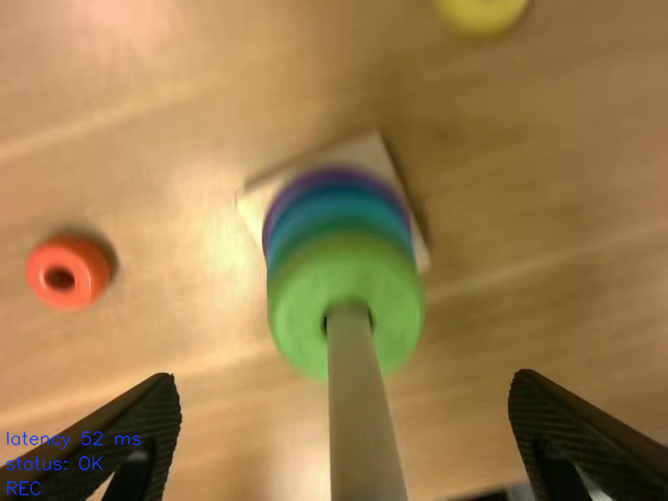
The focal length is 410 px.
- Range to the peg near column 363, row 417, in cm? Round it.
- 9cm.
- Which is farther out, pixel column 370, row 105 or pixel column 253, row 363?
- Pixel column 253, row 363.
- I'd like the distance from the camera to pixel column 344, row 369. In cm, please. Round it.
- 11cm.
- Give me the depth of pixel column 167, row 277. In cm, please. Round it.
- 25cm.
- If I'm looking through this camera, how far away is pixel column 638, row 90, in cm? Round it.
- 22cm.
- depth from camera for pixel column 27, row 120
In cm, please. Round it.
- 22cm.
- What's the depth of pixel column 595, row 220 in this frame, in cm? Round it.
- 25cm.
